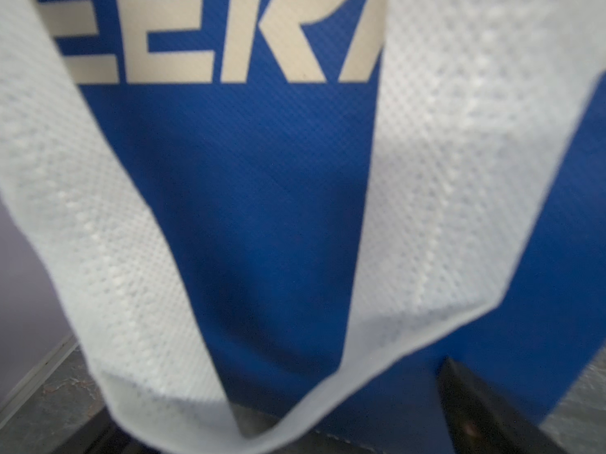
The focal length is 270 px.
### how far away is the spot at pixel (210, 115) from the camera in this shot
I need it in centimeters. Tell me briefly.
The camera is separated from the spot at pixel (210, 115) by 6.9 cm.

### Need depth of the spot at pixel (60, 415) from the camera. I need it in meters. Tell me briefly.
Seen from the camera, the spot at pixel (60, 415) lies at a depth of 0.175 m.

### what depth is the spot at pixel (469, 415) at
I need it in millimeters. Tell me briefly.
From the lens, the spot at pixel (469, 415) is about 83 mm away.

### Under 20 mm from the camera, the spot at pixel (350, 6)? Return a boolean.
false

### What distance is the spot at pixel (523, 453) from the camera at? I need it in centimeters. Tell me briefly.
The spot at pixel (523, 453) has a depth from the camera of 6.5 cm.

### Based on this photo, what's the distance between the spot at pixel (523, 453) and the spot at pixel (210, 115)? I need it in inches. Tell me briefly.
Between the spot at pixel (523, 453) and the spot at pixel (210, 115), the distance is 4.2 in.

